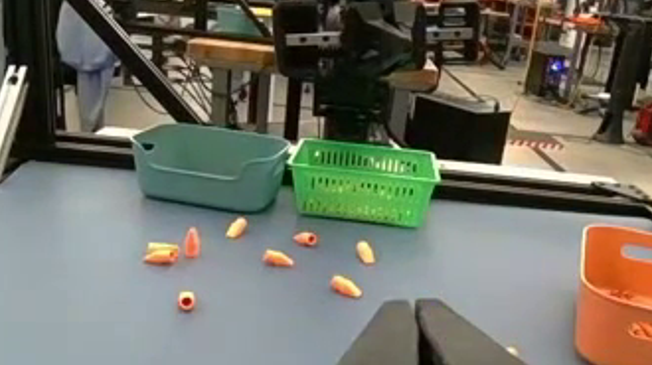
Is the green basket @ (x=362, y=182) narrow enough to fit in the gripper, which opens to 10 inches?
Yes
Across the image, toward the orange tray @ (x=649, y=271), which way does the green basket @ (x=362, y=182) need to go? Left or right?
Right
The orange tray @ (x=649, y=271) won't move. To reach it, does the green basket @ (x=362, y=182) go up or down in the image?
Down
